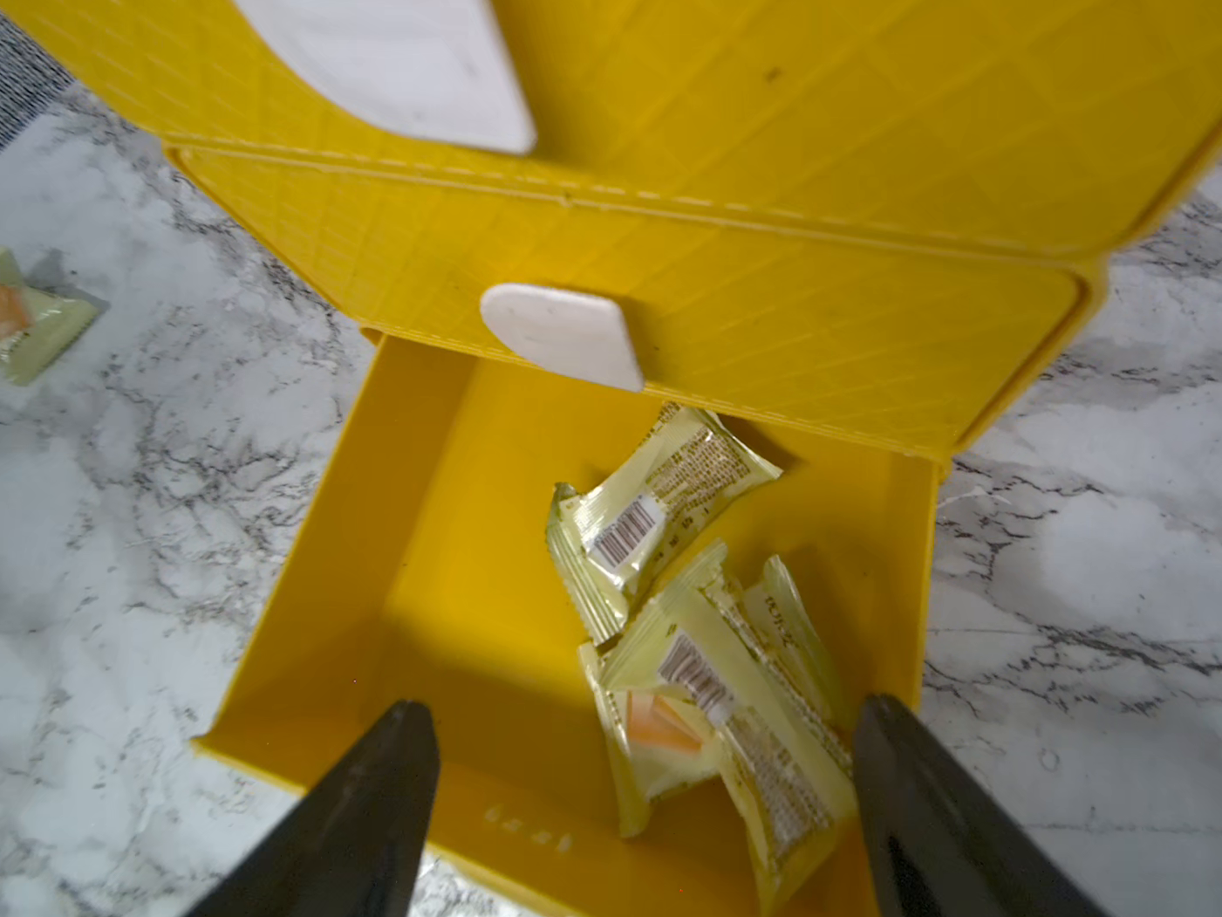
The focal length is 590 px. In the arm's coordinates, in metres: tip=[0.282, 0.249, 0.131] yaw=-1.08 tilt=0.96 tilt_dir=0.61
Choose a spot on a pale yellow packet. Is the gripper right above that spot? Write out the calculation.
Pale yellow packet: at (620, 530)
Going straight down, the gripper lands at: (698, 737)
Error right in the image: about -0.026 m
Error up in the image: about 0.060 m
Image right, in the arm's axes = (cos(yaw), sin(yaw)) = (cos(-1.08), sin(-1.08)) = (0.471, -0.882)
Image up, in the arm's axes = (-sin(yaw), cos(yaw)) = (0.882, 0.471)
Move = error right * image right + error up * image up = -0.026 * (0.471, -0.882) + 0.060 * (0.882, 0.471) = (0.041, 0.051) m
Goal = tip + move = (0.282, 0.249) + (0.041, 0.051) = (0.323, 0.300) m
Length of the move = sqrt(0.041^2 + 0.051^2) = 0.065 m
Lined up (within 0.02 m)? 0.065 >= 0.02, so no
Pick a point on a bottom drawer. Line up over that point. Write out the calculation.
Bottom drawer: at (416, 605)
Going straight down, the gripper lands at: (698, 737)
Error right in the image: about -0.114 m
Error up in the image: about 0.043 m
Image right, in the arm's axes = (cos(yaw), sin(yaw)) = (cos(-1.08), sin(-1.08)) = (0.471, -0.882)
Image up, in the arm's axes = (-sin(yaw), cos(yaw)) = (0.882, 0.471)
Move = error right * image right + error up * image up = -0.114 * (0.471, -0.882) + 0.043 * (0.882, 0.471) = (-0.016, 0.121) m
Goal = tip + move = (0.282, 0.249) + (-0.016, 0.121) = (0.266, 0.370) m
Length of the move = sqrt((-0.016)^2 + 0.121^2) = 0.122 m
Lined up already (within 0.02 m)? 0.122 >= 0.02, so no
